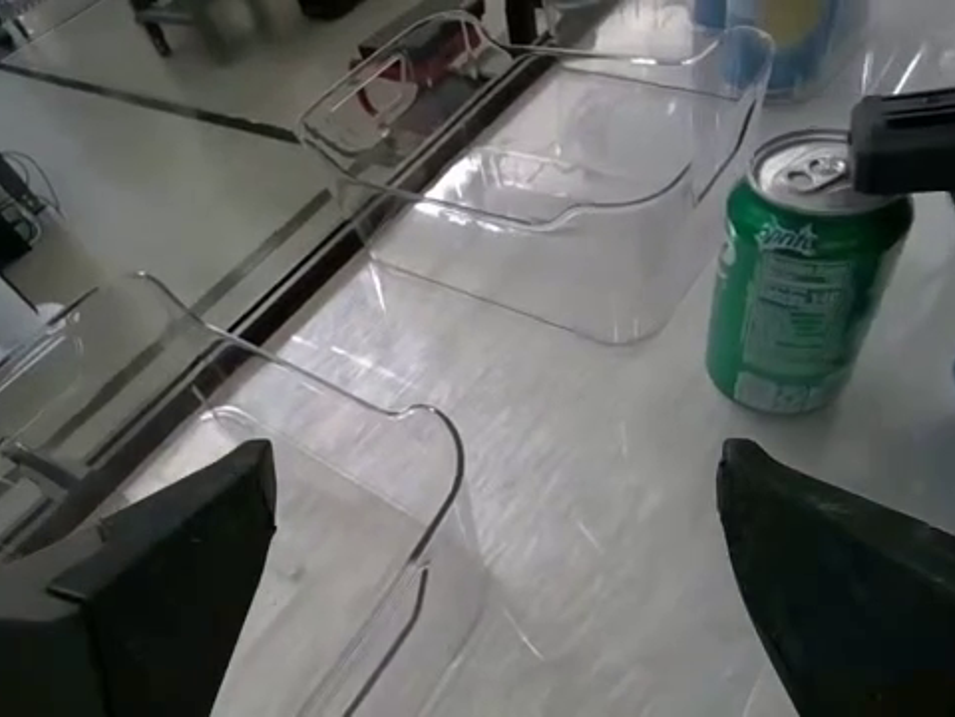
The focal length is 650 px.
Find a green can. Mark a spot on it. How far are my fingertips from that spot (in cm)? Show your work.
Where the fingertips would meet: at (499, 477), depth ≈ 11.0 cm
Green can: at (804, 269), depth ≈ 23.9 cm
Forward = object depth − fingertip depth = 23.9 − 11.0 = 12.9 cm
Right of the fingertips ≈ 12.6 cm
Down from the fingertips ≈ -5.4 cm
Straight-line distance = √(forward² + right² + down²) = √(12.9² + 12.6² + (-5.4)²) = 18.8 cm
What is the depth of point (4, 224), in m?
2.45
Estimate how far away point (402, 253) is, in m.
0.45
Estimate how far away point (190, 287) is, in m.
2.06
